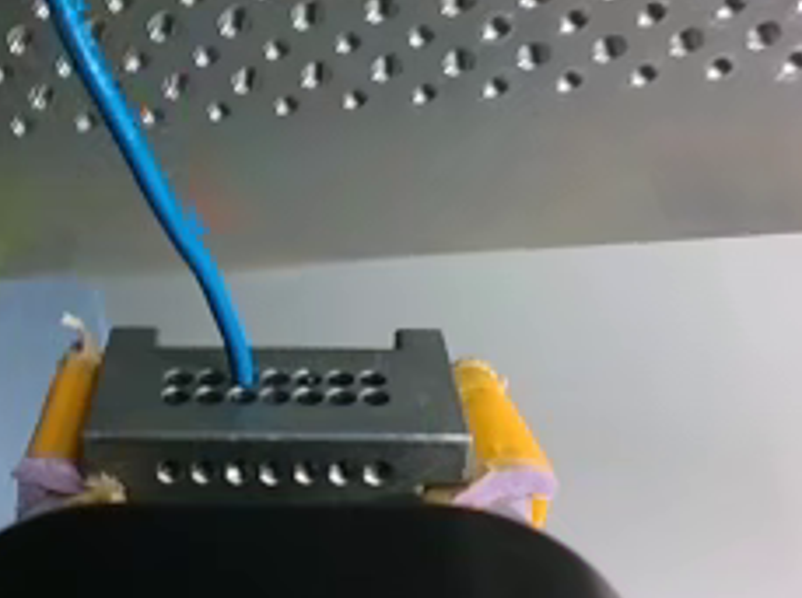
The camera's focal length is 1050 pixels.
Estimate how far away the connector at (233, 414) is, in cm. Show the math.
Physical size: about 4.1 cm
Edge pixels: (85, 414), (464, 414)
Size in the image = 464 - 85 = 379 px
Distance from the camera = focal length * physical size / size in the image = 1050 * 4.1 / 379 = 11.4 cm
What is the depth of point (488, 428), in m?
0.120
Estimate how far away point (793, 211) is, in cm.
32.8
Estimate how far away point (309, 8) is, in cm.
28.7
